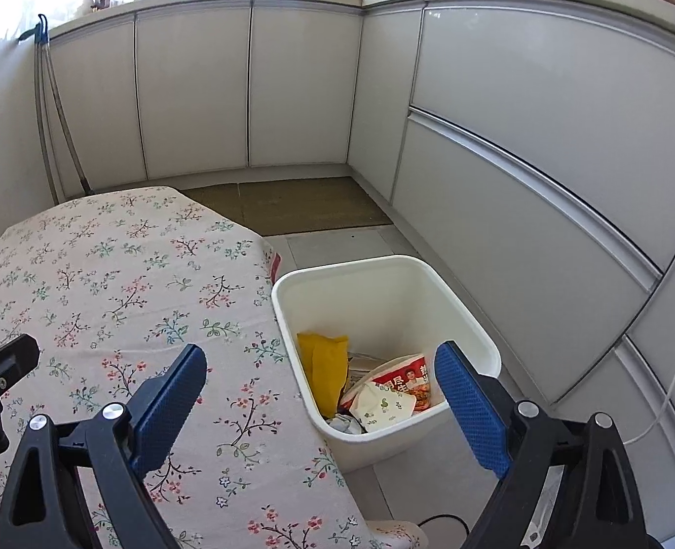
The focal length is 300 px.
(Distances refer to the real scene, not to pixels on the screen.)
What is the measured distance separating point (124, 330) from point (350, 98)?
1.091 meters

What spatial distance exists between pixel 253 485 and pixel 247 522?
3.3 cm

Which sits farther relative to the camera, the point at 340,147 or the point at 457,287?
the point at 340,147

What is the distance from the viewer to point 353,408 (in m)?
0.399

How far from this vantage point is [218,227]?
1.499 feet

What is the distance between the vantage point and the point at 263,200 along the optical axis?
3.470 ft

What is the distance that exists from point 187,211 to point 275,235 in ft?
1.378

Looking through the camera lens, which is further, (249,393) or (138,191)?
(138,191)

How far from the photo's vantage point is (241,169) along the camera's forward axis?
1.097 metres

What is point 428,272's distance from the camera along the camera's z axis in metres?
0.415

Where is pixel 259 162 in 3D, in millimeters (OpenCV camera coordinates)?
(-298, -429, 1088)

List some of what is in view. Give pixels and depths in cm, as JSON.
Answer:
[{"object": "white bin", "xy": [465, 314], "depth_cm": 35.5}, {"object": "brown mat", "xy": [297, 205], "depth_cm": 104.9}, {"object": "yellow packet", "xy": [324, 368], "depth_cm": 40.6}, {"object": "crumpled white wrapper", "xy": [384, 408], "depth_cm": 39.9}, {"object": "red noodle cup", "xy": [408, 376], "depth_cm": 43.4}]

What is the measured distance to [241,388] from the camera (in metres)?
0.253

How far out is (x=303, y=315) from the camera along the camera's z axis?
403mm

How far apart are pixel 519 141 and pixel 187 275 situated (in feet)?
1.911

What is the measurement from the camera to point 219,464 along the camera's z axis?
19.5cm

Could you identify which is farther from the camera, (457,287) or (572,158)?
(457,287)

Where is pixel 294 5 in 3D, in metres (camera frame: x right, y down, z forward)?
(-0.131, -0.907, 0.721)
